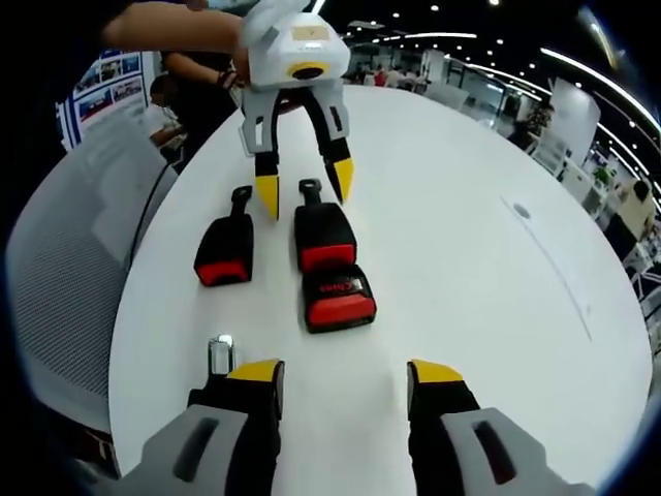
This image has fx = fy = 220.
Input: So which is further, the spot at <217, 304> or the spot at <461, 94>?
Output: the spot at <461, 94>
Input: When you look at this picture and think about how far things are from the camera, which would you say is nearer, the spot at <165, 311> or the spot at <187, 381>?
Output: the spot at <187, 381>
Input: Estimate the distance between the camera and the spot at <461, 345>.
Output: 15.4 cm
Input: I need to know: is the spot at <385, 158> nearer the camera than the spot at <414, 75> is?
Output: yes
